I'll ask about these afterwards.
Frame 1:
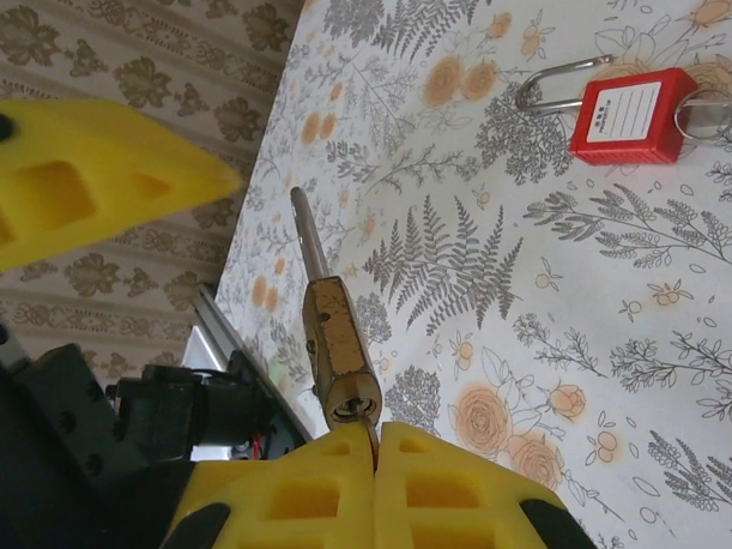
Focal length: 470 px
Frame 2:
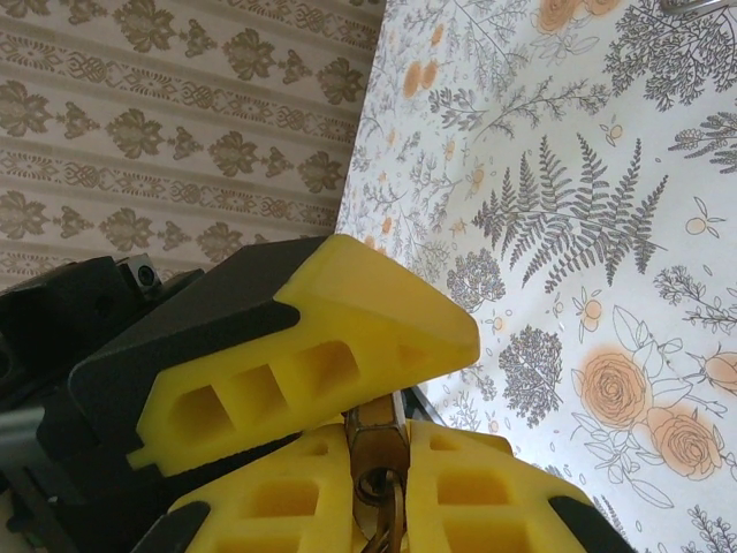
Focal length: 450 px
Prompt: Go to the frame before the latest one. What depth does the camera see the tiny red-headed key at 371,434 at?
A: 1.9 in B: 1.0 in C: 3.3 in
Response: C

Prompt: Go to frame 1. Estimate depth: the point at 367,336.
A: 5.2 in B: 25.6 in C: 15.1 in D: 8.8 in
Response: C

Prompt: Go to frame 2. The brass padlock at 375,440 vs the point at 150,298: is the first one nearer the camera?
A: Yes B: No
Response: A

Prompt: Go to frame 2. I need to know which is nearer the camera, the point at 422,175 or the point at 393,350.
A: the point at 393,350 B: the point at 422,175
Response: A

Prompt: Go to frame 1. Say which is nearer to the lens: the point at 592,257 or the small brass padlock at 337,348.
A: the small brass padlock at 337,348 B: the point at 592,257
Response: A

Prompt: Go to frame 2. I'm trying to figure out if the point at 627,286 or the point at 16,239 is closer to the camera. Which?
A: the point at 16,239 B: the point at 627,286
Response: B

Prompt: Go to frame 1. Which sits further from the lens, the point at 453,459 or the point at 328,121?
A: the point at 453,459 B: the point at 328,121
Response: B

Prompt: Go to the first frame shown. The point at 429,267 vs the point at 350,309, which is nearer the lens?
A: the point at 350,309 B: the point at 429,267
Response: A

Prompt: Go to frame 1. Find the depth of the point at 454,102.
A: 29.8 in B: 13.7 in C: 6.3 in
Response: B

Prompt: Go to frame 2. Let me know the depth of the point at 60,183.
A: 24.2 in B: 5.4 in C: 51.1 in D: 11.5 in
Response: A

